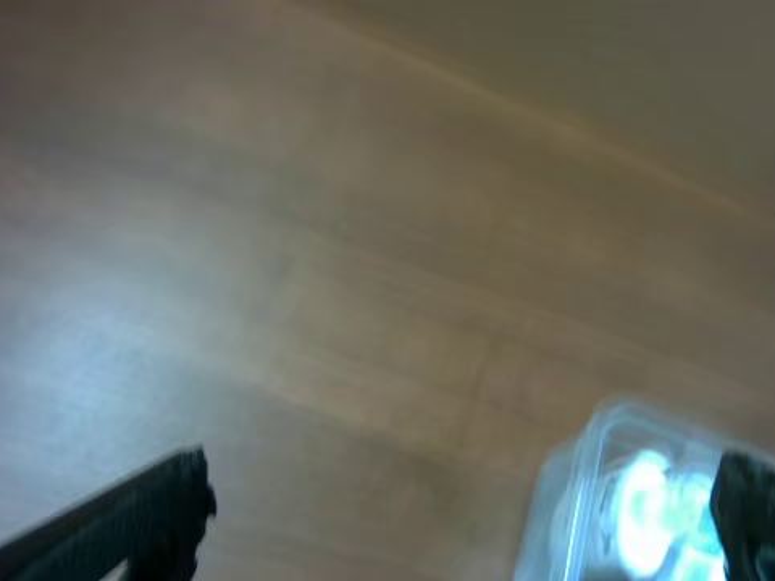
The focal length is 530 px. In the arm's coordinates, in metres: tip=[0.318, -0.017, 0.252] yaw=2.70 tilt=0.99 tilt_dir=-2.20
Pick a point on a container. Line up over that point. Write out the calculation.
Container: at (619, 526)
Spot straight below the gripper: (340, 547)
Offset right in the picture ≈ 0.152 m
Offset up in the picture ≈ 0.011 m
Picture right, in the arm's axes = (cos(yaw), sin(yaw)) = (cos(2.70), sin(2.70)) = (-0.904, 0.427)
Picture up, in the arm's axes = (-sin(yaw), cos(yaw)) = (-0.427, -0.904)
Move = offset right × picture right + offset up × picture up = 0.152 × (-0.904, 0.427) + 0.011 × (-0.427, -0.904) = (-0.142, 0.055) m
Goal = tip + move = (0.318, -0.017) + (-0.142, 0.055) = (0.176, 0.038) m
Distance to move = √((-0.142)² + 0.055²) = 0.152 m
Already lined up (within 0.02 m)? 0.152 ≥ 0.02, so no
